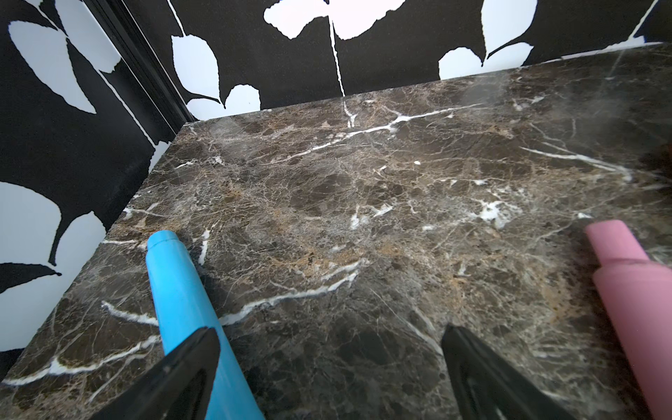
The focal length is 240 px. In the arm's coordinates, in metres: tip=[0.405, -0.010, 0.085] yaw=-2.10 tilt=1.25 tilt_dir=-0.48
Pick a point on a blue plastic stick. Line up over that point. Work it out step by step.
Blue plastic stick: pixel (181, 290)
Where the gripper would land: (348, 376)
Offset right in the image: about -0.115 m
Offset up in the image: about 0.046 m
Image right, in the arm's axes = (cos(yaw), sin(yaw)) = (cos(-2.10), sin(-2.10)) = (-0.505, -0.863)
Image up, in the arm's axes = (-sin(yaw), cos(yaw)) = (0.863, -0.505)
Move = offset right * image right + offset up * image up = -0.115 * (-0.505, -0.863) + 0.046 * (0.863, -0.505) = (0.098, 0.076) m
Goal = tip + move = (0.405, -0.010) + (0.098, 0.076) = (0.503, 0.066) m
Length of the move = sqrt(0.098^2 + 0.076^2) = 0.124 m
Lined up before the move (within 0.02 m)? 0.124 >= 0.02, so no
